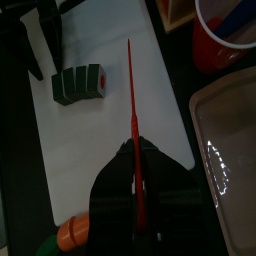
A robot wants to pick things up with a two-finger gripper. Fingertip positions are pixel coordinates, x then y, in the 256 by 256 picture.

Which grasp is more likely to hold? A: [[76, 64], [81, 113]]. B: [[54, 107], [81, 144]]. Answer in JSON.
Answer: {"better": "A", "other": "slips"}

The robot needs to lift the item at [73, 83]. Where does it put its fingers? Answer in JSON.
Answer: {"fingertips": [[84, 60], [85, 114]]}

